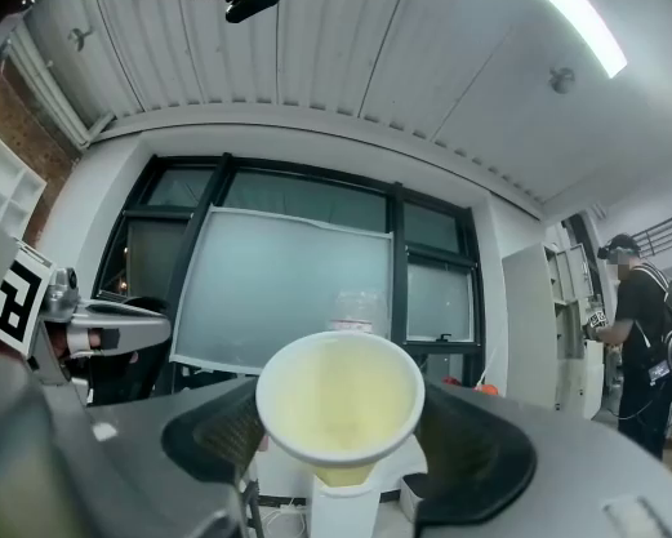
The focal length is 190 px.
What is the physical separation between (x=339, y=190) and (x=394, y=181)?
0.548 m

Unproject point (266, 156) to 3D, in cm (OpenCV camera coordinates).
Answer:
(-65.8, -107.1, 167.3)

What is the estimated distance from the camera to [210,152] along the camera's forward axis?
62.53 inches

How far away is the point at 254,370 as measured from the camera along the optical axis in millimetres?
1213

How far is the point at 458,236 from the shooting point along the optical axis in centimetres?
196.8

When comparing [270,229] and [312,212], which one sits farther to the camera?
[312,212]

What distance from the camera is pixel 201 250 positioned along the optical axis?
139.1 centimetres

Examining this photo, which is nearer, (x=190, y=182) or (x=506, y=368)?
(x=506, y=368)

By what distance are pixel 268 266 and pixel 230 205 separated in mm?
768

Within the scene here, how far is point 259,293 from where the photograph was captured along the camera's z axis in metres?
1.378

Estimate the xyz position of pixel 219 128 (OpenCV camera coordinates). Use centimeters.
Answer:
(-101.2, -124.9, 137.4)

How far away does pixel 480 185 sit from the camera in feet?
5.544

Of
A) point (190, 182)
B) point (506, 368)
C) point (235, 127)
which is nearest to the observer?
point (506, 368)

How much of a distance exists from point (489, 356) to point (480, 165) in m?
1.935

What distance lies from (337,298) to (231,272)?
98.7 cm

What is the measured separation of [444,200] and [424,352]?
1605 millimetres

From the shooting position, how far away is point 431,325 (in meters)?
1.511

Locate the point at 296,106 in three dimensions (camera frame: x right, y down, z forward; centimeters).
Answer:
(-35.3, -143.3, 143.6)

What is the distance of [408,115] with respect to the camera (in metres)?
1.396

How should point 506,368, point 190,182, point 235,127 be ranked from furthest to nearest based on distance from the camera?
1. point 190,182
2. point 235,127
3. point 506,368

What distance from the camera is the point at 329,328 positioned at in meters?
0.831

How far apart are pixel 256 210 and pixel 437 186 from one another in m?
1.755

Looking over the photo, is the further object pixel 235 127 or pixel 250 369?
pixel 235 127
